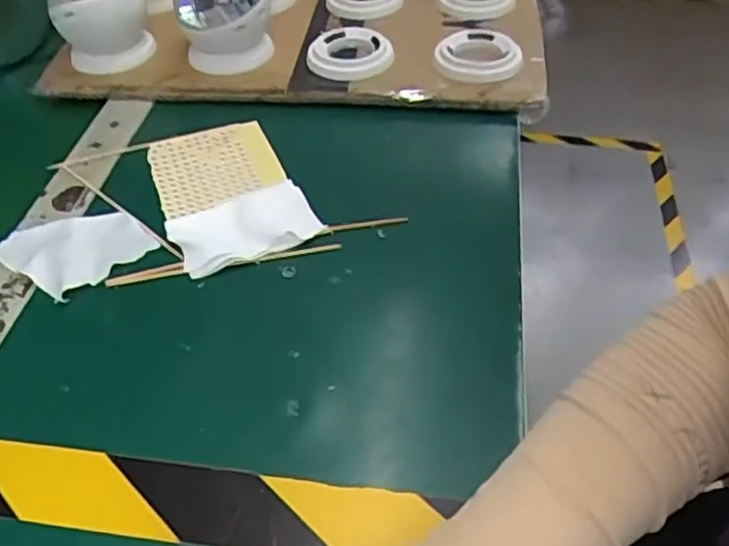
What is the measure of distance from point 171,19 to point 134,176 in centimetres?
21.4

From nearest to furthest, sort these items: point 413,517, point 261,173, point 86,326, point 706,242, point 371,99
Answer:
point 413,517, point 86,326, point 261,173, point 371,99, point 706,242

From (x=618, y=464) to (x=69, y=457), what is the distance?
25.9cm

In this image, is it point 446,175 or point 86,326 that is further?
point 446,175

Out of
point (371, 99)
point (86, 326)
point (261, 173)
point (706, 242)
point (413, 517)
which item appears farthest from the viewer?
point (706, 242)

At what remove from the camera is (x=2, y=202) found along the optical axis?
75.0 centimetres

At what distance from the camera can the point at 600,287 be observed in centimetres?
178.1

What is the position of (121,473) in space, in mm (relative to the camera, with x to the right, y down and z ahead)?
(-120, 99, 322)

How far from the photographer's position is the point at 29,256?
0.42m

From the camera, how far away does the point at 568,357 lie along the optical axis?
174.9cm

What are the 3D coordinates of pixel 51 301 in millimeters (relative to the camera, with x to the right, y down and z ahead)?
(-193, 18, 406)

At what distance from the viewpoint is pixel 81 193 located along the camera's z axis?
1.577 feet

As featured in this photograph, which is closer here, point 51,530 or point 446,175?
point 51,530

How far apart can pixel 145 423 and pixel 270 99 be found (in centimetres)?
31.1

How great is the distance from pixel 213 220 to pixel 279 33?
1.151 feet

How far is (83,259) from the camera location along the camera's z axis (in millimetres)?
420

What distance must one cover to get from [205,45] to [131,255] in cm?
22.8

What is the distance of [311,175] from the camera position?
1.840 feet

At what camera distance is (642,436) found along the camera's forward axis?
27.3 centimetres

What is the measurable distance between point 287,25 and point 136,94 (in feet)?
0.65

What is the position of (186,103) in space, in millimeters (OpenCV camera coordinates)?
(-153, -145, 571)

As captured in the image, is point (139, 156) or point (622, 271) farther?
point (622, 271)

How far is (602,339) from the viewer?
1.81m
